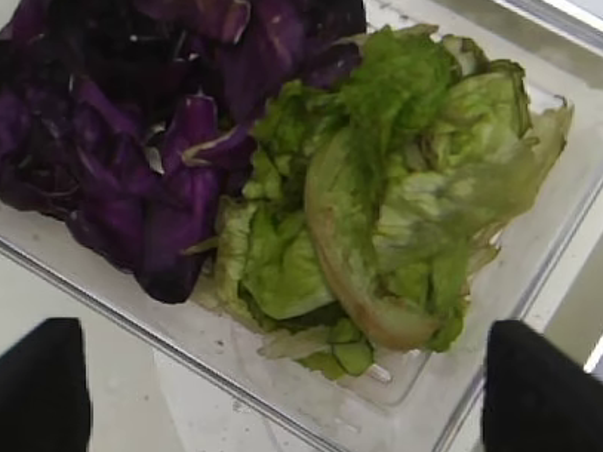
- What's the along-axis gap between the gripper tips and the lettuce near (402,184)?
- ~95 mm
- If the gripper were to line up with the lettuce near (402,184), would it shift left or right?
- right
